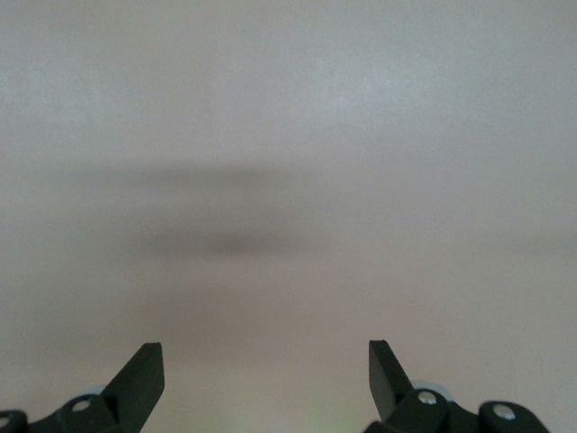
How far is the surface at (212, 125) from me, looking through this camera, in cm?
47.0

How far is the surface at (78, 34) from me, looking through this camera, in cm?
44.4

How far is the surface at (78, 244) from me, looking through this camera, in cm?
52.2

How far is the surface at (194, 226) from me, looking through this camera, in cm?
50.9

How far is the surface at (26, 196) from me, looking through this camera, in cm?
50.3

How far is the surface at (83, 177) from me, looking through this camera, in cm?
49.3

